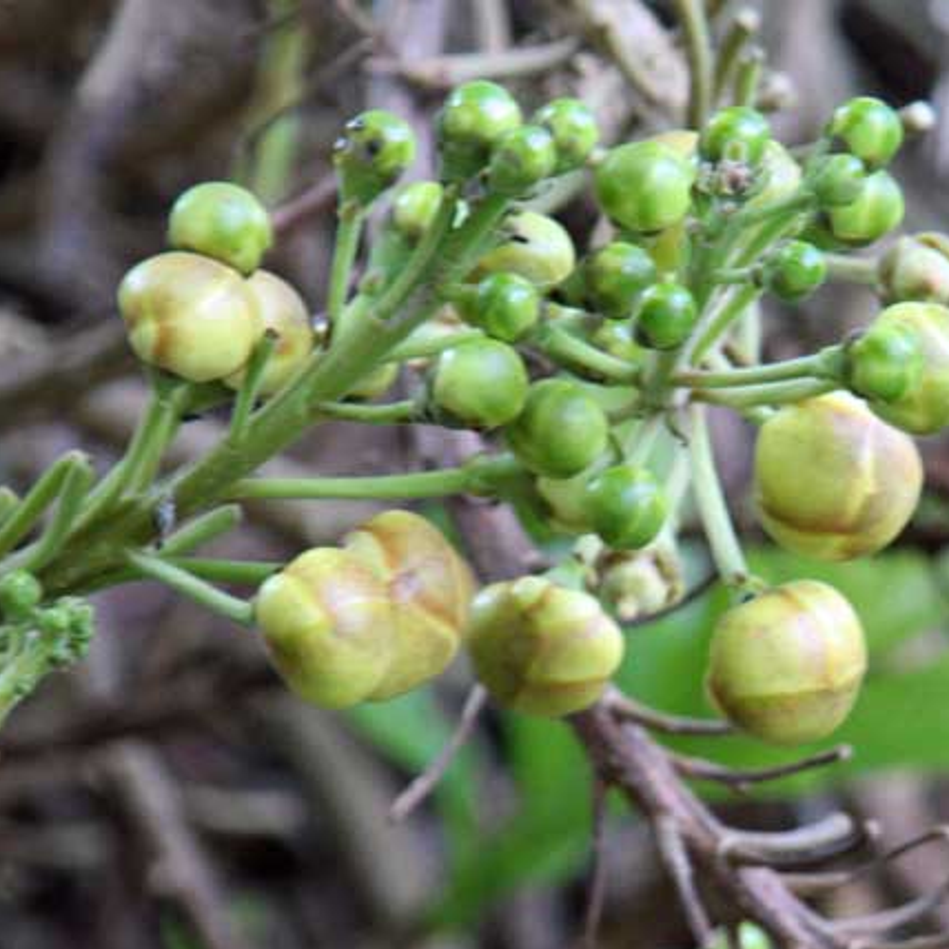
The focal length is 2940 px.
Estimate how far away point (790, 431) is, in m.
0.214
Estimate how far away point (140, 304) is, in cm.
20.7
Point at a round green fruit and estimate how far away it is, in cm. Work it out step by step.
Pixel: (834, 477)
Opposite edges: (759, 431), (905, 522)
Size in pixels = √((905 − 759)² + (522 − 431)²) = 172 px
Actual size ≈ 1.3 cm
Distance = focal length × actual size ÷ size in pixels = 2940 × 1.3 ÷ 172 = 22.2 cm
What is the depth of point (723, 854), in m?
0.241
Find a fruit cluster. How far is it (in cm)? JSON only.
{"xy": [586, 389], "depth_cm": 22.0}
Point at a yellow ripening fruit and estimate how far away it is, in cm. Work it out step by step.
Pixel: (415, 595)
Opposite edges: (402, 511), (429, 679)
Size in pixels = √((429 − 402)² + (679 − 511)²) = 170 px
Actual size ≈ 1.2 cm
Distance = focal length × actual size ÷ size in pixels = 2940 × 1.2 ÷ 170 = 20.8 cm
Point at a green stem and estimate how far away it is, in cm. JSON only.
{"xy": [289, 404], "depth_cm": 20.9}
